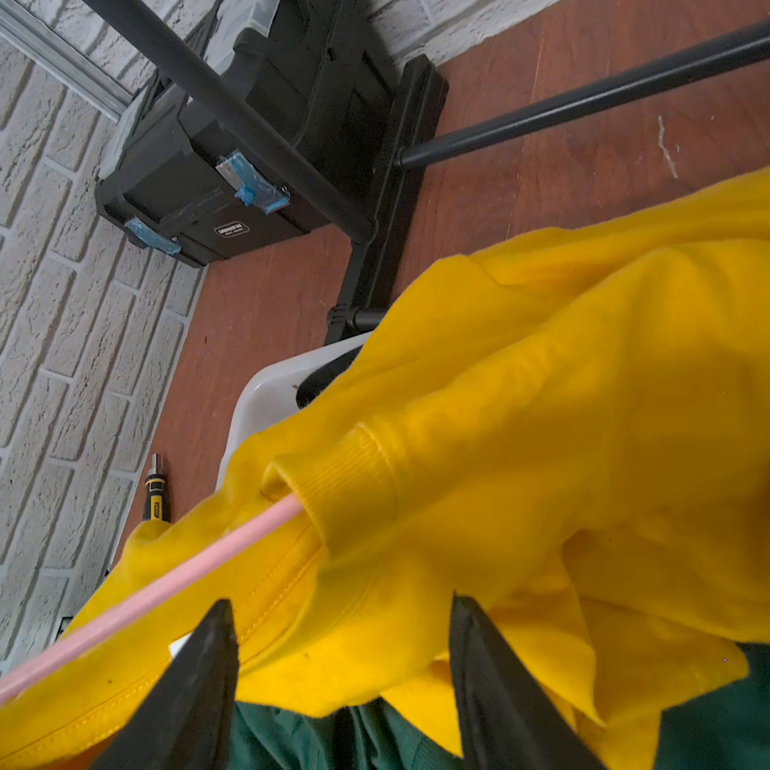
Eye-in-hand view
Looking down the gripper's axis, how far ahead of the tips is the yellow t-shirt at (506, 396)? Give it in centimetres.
Only counting the approach direction, the yellow t-shirt at (506, 396) is forward of the fingertip plane by 3.7 centimetres.
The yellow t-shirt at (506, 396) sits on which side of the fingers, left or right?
To line up with the yellow t-shirt at (506, 396), the gripper must shift right.
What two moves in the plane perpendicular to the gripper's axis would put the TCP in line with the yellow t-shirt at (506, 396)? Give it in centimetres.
The in-plane displacement from the gripper axis to the yellow t-shirt at (506, 396) amounts to 4.1 centimetres to the right and 3.3 centimetres up.
